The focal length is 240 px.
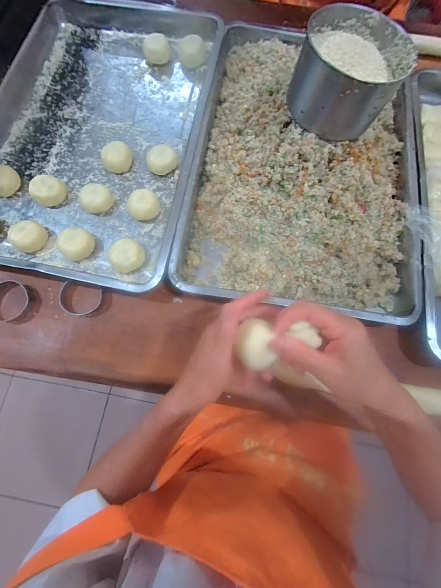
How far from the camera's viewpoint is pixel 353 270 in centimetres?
36.6

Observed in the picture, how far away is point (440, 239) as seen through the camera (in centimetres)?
38.2

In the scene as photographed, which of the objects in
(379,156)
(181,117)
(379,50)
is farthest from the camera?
(181,117)

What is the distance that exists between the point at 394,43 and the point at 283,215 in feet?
0.852

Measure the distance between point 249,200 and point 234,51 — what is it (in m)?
0.391

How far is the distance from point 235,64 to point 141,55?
211 mm

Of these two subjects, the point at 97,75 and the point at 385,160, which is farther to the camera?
the point at 97,75

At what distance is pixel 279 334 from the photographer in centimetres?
21.7

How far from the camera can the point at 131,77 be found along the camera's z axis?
52.1cm

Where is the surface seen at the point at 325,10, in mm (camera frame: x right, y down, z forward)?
(138, -372, 313)

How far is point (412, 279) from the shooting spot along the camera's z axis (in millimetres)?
380

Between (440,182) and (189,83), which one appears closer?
(440,182)

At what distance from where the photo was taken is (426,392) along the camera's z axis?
37.8cm

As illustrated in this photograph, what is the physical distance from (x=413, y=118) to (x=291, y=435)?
654 millimetres

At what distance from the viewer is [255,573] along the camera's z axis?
0.189m

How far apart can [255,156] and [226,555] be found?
0.478 metres

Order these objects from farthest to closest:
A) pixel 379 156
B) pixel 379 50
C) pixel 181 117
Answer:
pixel 181 117 → pixel 379 156 → pixel 379 50

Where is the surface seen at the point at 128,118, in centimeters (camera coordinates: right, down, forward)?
(-19.5, -37.0, 50.3)

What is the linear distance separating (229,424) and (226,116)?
0.598 m

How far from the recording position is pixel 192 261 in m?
0.404

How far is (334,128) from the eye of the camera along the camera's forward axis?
0.345 meters

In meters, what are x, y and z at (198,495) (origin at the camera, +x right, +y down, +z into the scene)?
(-0.025, 0.230, 0.271)

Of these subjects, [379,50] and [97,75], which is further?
[97,75]
